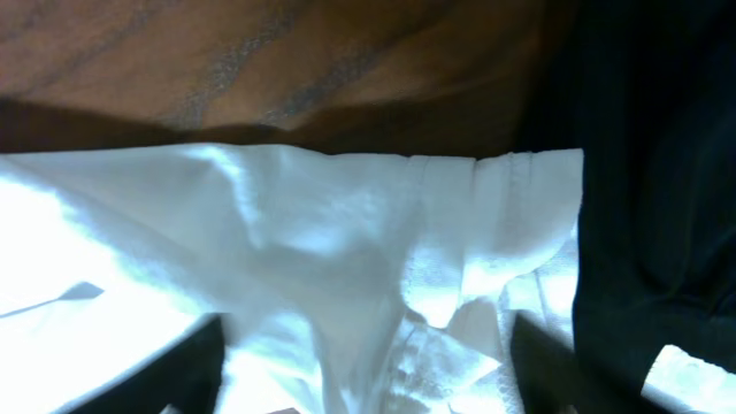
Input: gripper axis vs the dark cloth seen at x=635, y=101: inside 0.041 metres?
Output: nope
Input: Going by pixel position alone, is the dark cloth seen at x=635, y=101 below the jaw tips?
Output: nope
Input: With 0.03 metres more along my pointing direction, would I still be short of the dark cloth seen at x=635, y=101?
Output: yep
